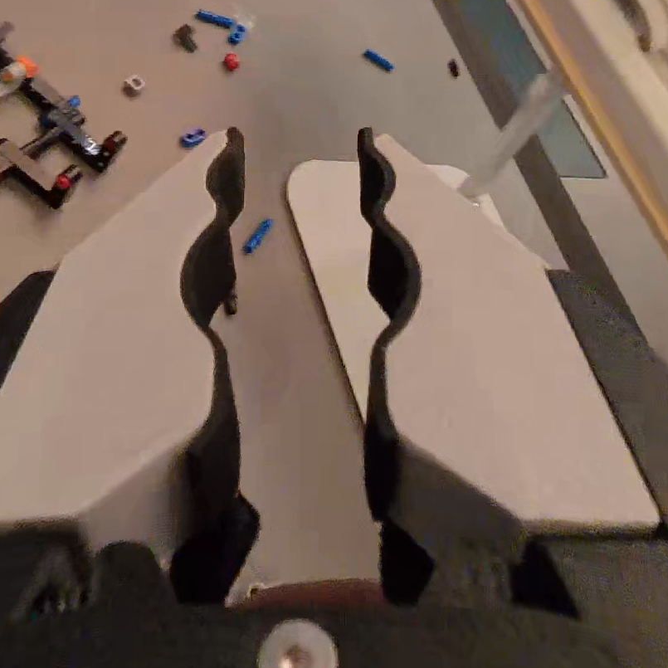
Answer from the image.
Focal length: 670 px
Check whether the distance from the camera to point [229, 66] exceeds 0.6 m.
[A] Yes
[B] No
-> [B]
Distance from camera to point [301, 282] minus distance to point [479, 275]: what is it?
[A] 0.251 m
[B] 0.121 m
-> [A]
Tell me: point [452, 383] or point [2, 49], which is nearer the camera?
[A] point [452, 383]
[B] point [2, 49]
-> [A]
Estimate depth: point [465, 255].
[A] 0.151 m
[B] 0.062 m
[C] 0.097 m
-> [C]
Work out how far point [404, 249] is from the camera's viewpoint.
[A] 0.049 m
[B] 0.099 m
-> [B]
